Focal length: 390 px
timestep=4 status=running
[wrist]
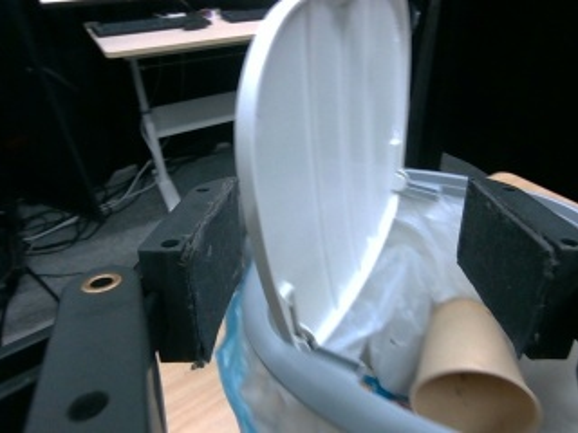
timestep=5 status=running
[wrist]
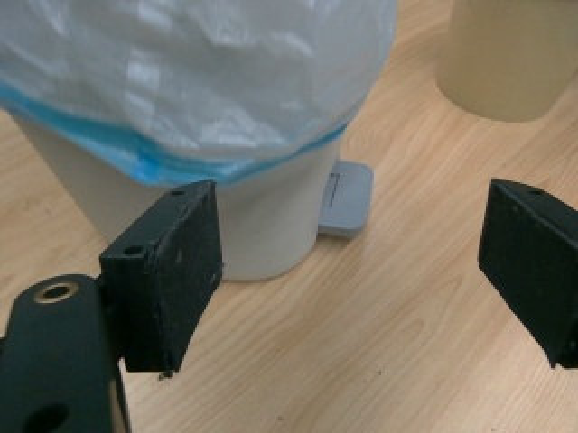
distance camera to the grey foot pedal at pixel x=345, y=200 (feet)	1
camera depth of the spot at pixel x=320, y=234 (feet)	1
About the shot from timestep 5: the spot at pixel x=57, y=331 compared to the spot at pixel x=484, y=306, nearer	spot at pixel x=57, y=331
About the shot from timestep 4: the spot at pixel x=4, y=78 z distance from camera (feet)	5
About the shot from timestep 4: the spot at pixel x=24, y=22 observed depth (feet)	4
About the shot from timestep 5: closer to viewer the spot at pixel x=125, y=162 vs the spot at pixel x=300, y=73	spot at pixel x=300, y=73
